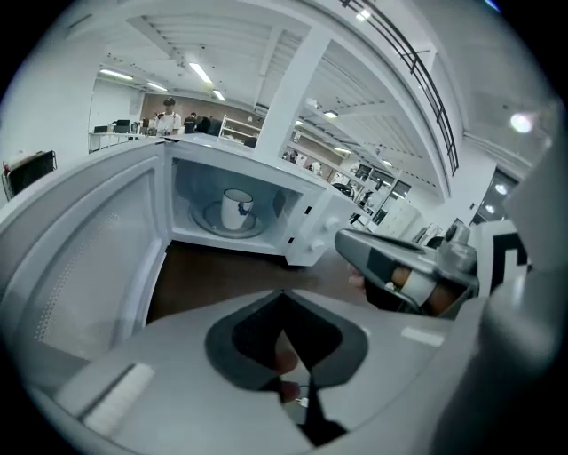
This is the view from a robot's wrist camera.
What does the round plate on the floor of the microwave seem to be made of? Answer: It seems to be made of clear glass.
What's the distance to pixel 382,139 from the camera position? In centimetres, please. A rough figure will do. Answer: 256 cm
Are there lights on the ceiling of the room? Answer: Yes, several lights are lit on the ceiling.
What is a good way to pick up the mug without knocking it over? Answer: Grip its sides gently, keeping it upright.
